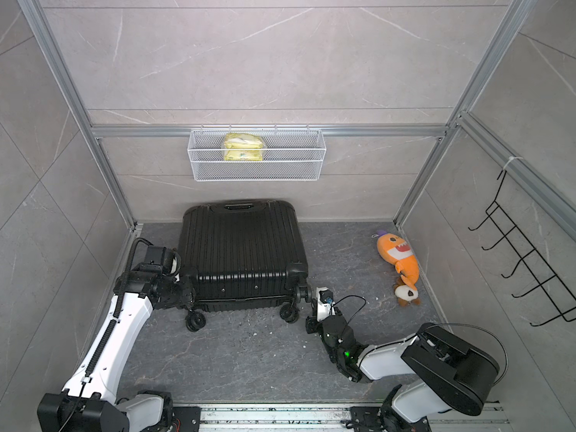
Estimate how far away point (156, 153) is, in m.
1.017
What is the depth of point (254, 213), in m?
1.154
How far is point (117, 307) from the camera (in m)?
0.495
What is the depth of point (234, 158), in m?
0.885
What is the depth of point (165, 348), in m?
0.884
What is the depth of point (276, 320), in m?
0.940
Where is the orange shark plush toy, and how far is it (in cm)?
(394, 250), 103.1 cm
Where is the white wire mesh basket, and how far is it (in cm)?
(230, 154), 88.2 cm
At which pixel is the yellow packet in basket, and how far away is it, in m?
(238, 146), 0.895 m
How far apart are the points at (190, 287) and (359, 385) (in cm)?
56.7
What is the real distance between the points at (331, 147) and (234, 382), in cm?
83.6
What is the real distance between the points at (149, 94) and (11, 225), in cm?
52.9
